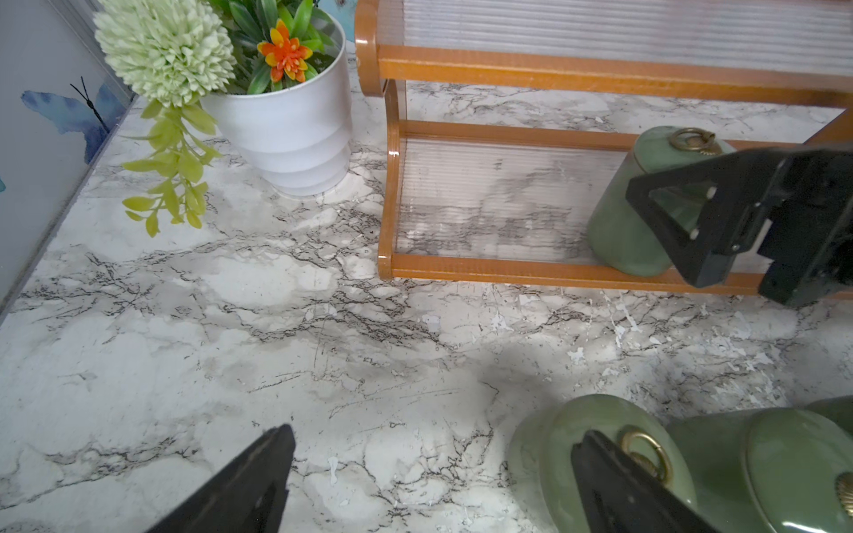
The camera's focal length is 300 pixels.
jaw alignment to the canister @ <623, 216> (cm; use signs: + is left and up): -15.0, 1.9
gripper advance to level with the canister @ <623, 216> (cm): 16.3
